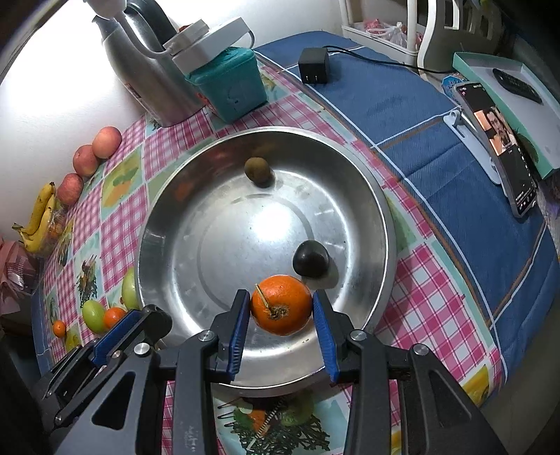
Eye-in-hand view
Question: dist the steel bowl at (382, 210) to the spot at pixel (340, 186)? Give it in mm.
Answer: 48 millimetres

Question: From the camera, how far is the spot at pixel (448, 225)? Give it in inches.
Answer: 6.0 inches

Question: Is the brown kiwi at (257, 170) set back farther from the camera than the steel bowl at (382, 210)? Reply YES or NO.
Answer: YES

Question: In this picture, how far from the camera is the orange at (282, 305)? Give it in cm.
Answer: 11.1 centimetres

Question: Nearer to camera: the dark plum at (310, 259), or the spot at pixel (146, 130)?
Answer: the dark plum at (310, 259)

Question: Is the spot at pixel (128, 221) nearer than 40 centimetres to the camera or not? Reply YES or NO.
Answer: YES

